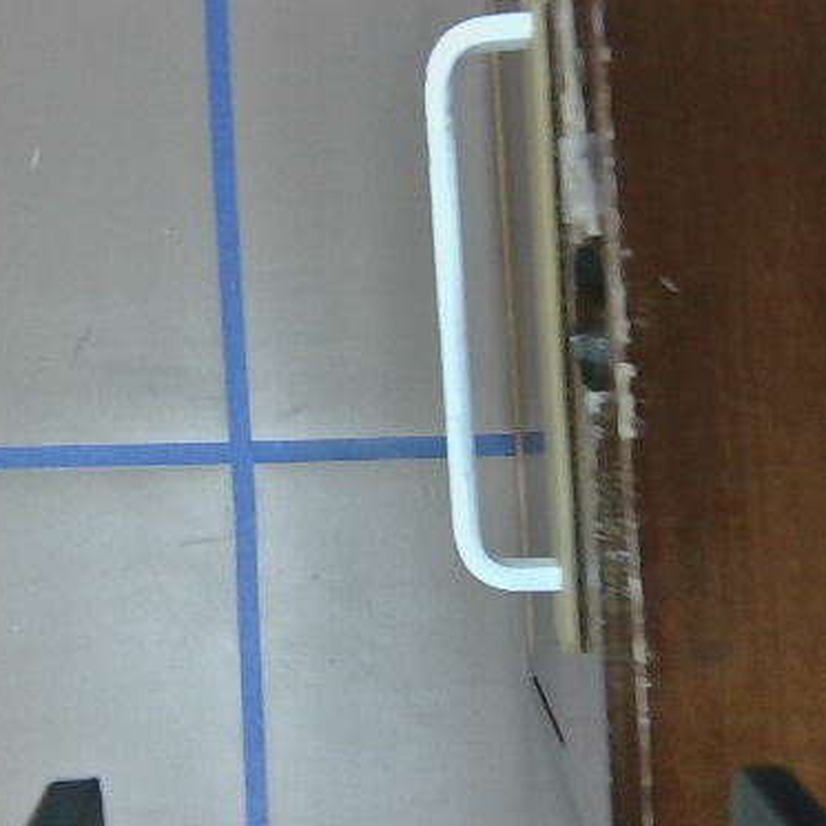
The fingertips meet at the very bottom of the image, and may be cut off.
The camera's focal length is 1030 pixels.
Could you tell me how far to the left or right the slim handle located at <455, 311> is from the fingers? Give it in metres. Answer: 0.023 metres right
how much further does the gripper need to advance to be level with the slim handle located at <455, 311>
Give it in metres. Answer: ~0.153 metres
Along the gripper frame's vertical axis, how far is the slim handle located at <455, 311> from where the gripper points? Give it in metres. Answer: 0.075 metres up
